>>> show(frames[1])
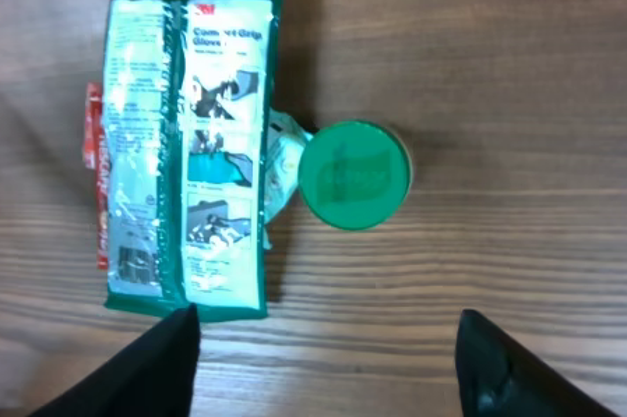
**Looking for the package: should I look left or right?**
Left

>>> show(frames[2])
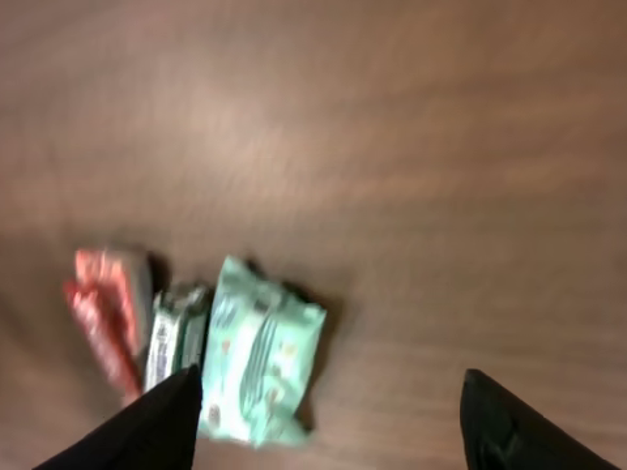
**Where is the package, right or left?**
Left

